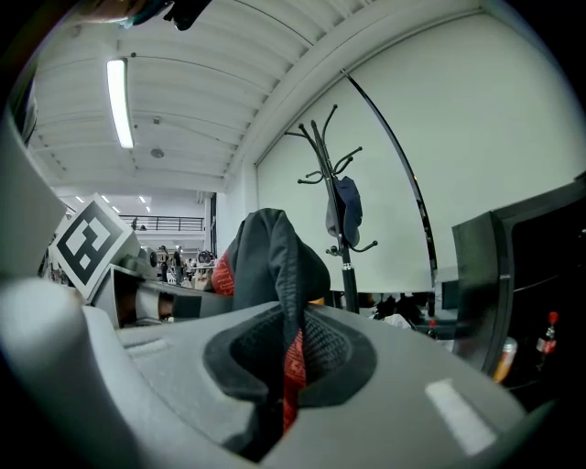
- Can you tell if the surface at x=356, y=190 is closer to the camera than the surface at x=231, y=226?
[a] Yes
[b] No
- [a]
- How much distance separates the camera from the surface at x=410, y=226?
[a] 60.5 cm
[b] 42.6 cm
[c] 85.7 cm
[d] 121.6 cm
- [a]
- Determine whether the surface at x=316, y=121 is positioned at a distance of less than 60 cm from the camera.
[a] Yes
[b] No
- [b]
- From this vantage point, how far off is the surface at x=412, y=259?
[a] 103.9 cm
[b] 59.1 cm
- [b]
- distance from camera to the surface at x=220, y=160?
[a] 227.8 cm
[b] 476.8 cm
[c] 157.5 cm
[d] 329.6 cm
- [a]
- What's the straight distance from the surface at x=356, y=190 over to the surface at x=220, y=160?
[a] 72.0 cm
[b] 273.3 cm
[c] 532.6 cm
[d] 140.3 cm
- [b]
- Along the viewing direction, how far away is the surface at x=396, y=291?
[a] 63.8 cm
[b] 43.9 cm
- [a]
